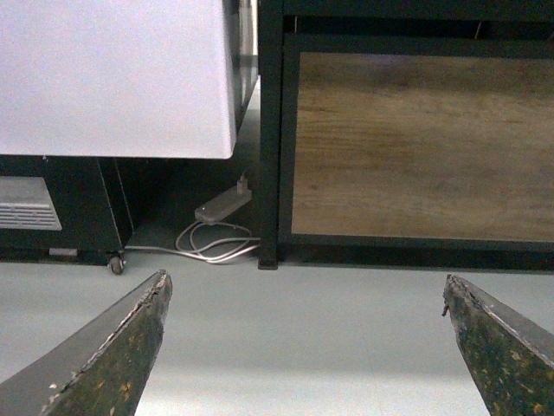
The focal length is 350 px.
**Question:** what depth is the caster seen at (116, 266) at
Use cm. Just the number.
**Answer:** 88.6

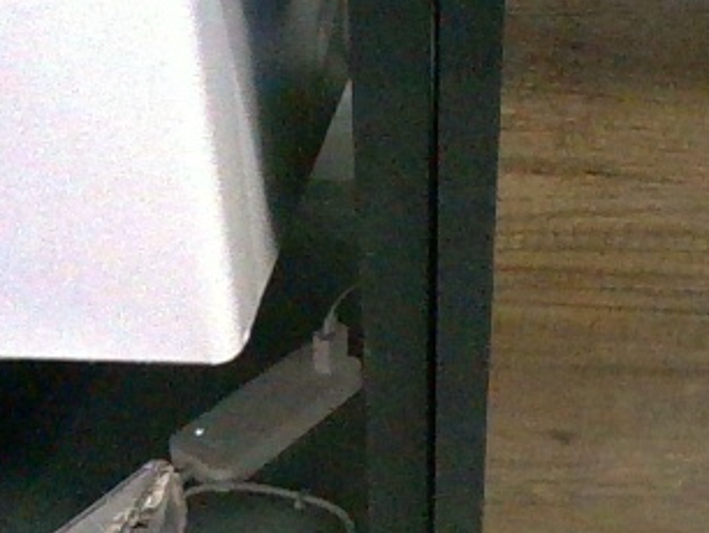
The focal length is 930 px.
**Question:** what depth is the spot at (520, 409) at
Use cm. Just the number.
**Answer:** 50.0

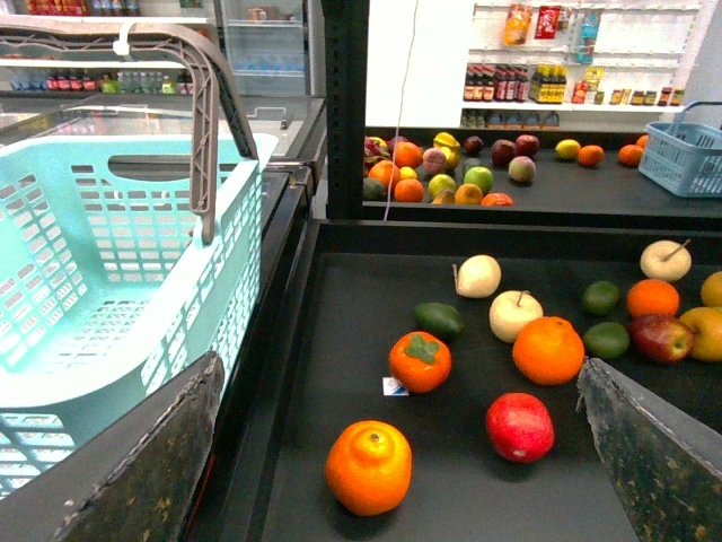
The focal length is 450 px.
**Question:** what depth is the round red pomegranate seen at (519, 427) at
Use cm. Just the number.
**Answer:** 51.7

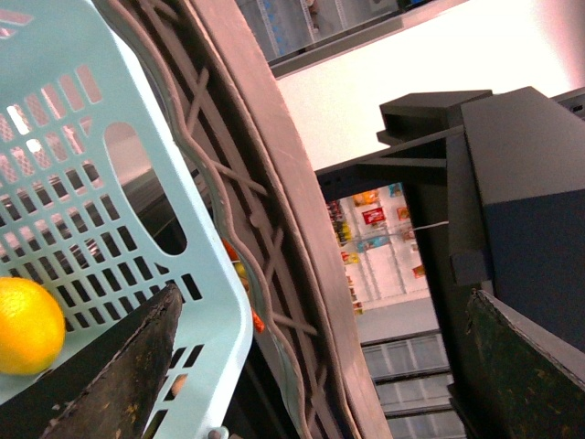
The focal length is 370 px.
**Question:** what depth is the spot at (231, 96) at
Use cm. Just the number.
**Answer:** 7.2

